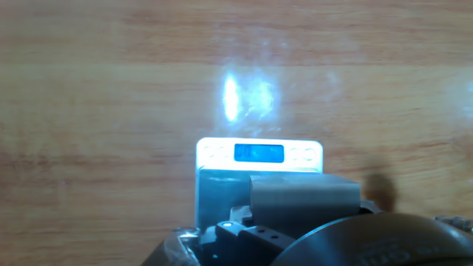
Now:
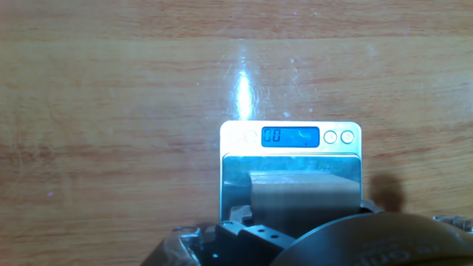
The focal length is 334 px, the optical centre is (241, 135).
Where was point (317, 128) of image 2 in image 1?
[282, 146]
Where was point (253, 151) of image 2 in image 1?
[226, 164]
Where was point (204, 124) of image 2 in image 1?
[183, 139]
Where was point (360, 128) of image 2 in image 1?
[321, 146]
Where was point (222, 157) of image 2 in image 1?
[198, 169]
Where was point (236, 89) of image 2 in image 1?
[212, 109]
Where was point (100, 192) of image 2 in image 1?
[90, 197]
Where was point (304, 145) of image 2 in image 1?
[270, 161]
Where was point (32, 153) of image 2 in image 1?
[31, 161]
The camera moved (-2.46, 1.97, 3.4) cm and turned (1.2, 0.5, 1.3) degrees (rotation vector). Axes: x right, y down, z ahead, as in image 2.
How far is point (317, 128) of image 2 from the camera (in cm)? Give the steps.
In image 1: (282, 146)
Lens distortion: small
With the camera's turn undone = (282, 146) rotated by (-1.2, -0.5, -1.3) degrees = (279, 152)
Shift in x = 279 − 317 = -38 px
Pixels from centre = 279 − 241 = 38 px
Depth = (focal length × move right − pixels from centre × move ahead) ÷ shift = (334 × (-2.46) − 38 × 3.4) ÷ (-38) = (-821.64 − 129.2) ÷ (-38) = -950.84 ÷ (-38) = 25.0 cm
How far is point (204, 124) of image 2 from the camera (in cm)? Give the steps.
In image 1: (183, 139)
Lens distortion: small
With the camera's turn undone = (183, 139) rotated by (-1.2, -0.5, -1.3) degrees = (180, 147)
Shift in x = 180 − 204 = -24 px
Pixels from centre = 180 − 241 = -61 px
Depth = (focal length × move right − pixels from centre × move ahead) ÷ shift = (334 × (-2.46) − (-61) × 3.4) ÷ (-24) = (-821.64 − (-207.4)) ÷ (-24) = -614.24 ÷ (-24) = 25.6 cm
